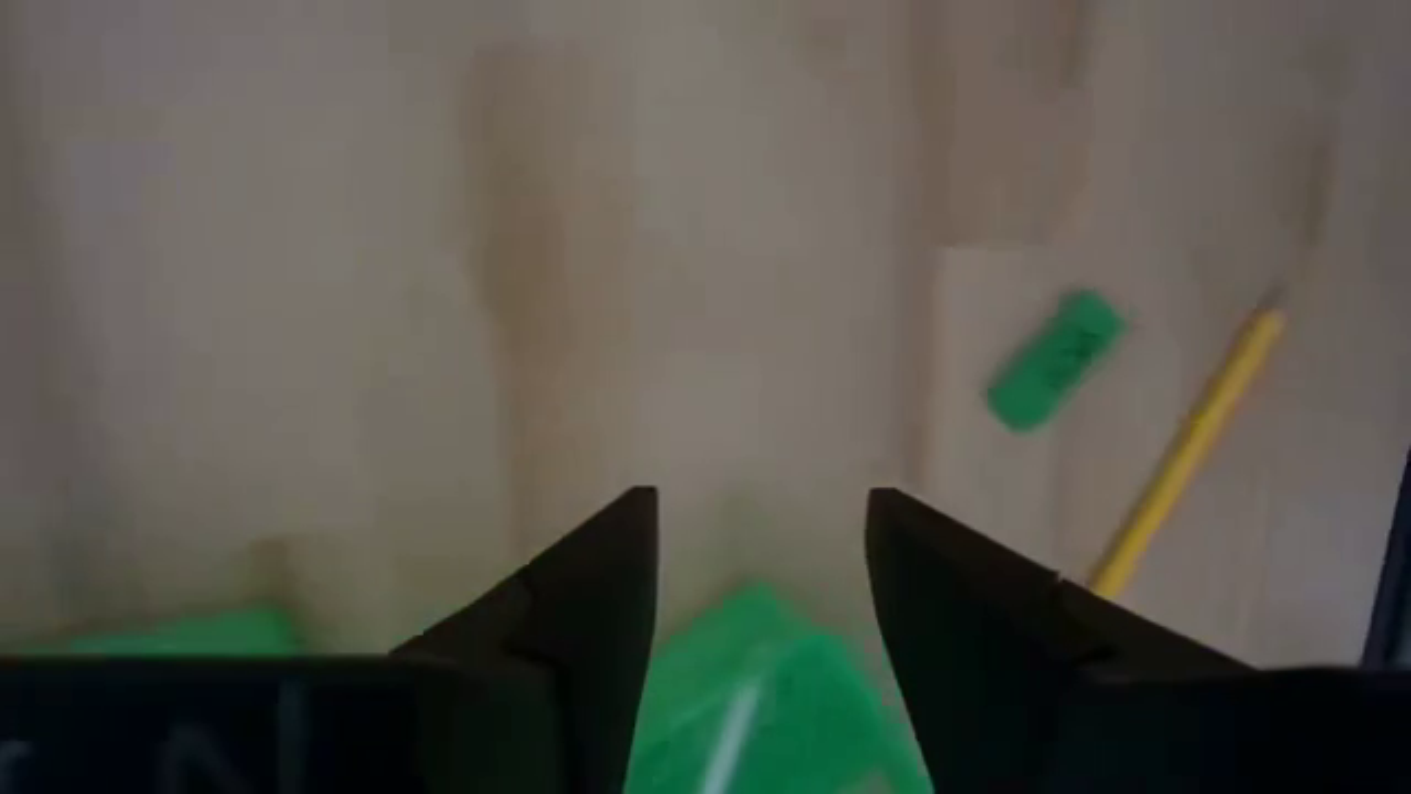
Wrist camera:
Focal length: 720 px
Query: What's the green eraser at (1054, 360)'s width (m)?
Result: 0.023
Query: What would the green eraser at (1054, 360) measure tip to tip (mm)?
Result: 52
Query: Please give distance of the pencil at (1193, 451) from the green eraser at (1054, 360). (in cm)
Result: 6.8
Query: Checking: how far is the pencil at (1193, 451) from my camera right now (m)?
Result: 0.254
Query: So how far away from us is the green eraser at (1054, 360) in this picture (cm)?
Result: 23.8
